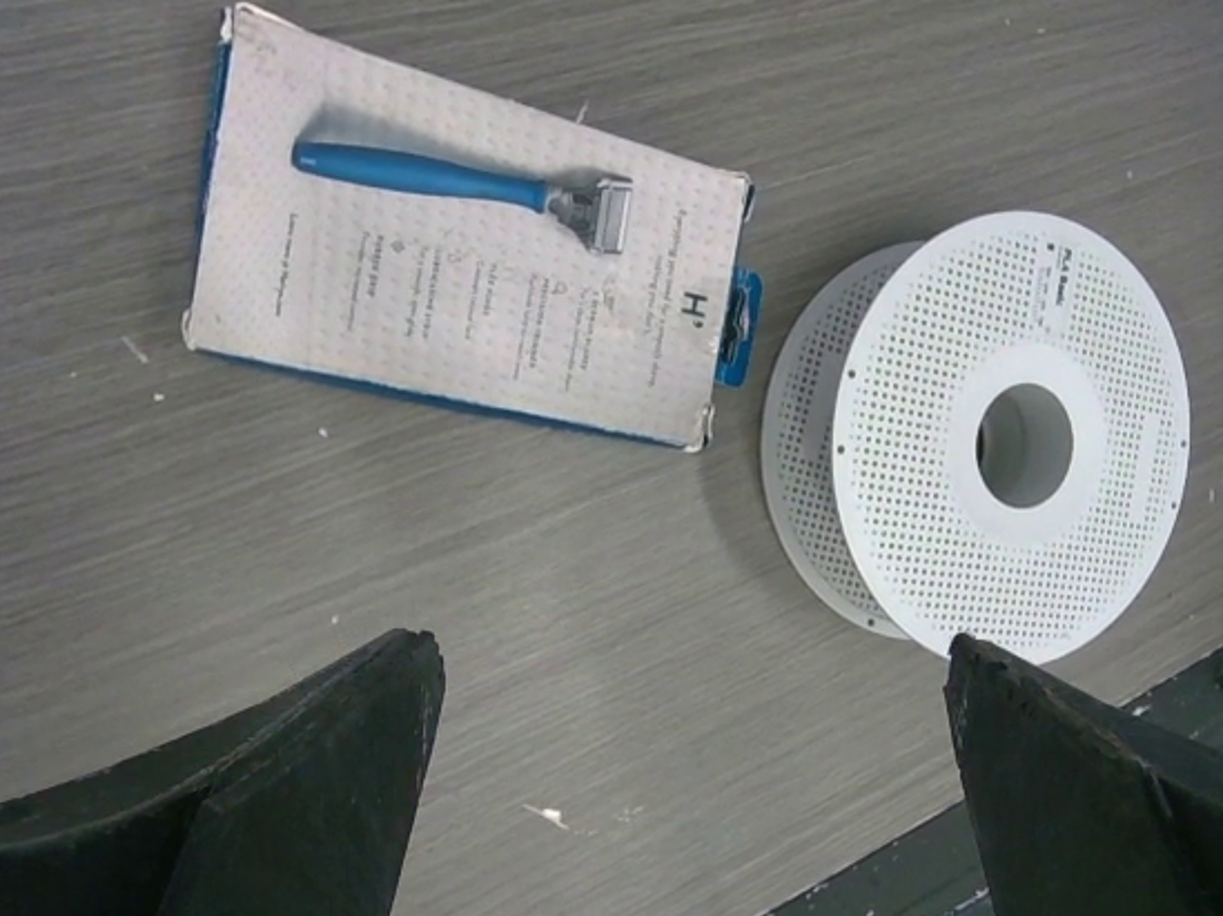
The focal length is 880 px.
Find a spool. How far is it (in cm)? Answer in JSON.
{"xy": [987, 373], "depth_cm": 36.8}
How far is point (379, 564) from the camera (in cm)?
34.7
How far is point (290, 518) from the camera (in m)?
0.333
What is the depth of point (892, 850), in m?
0.459
